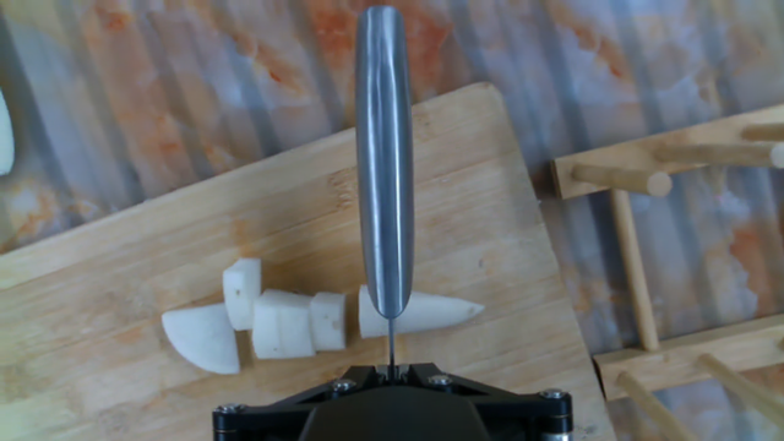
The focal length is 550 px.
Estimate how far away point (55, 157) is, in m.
0.312
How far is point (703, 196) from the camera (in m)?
0.306
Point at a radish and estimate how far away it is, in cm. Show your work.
Pixel: (197, 326)
Edges: (173, 346), (235, 337)
Size in the image = sqrt((235 - 173)^2 + (346 - 337)^2) = 63 px
Actual size ≈ 3.2 cm
Distance = focal length * actual size / size in the image = 550 * 3.2 / 63 = 27.9 cm
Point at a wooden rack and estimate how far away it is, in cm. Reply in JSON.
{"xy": [717, 347], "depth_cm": 30.1}
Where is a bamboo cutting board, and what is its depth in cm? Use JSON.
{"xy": [102, 385], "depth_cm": 31.1}
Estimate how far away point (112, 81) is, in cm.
30.5
